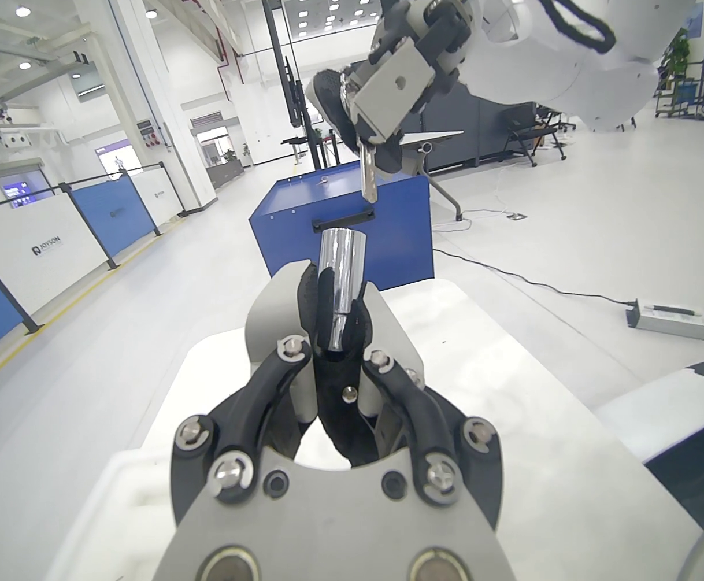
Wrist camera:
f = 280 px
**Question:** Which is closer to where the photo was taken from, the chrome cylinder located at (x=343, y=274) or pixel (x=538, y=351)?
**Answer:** chrome cylinder located at (x=343, y=274)

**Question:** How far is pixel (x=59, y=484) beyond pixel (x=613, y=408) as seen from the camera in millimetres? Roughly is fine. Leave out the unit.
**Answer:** 391

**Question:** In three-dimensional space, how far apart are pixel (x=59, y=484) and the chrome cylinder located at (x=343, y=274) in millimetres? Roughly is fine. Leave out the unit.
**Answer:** 1680

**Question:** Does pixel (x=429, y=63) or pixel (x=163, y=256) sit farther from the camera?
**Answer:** pixel (x=163, y=256)

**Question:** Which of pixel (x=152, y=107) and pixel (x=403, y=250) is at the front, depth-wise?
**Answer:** pixel (x=403, y=250)

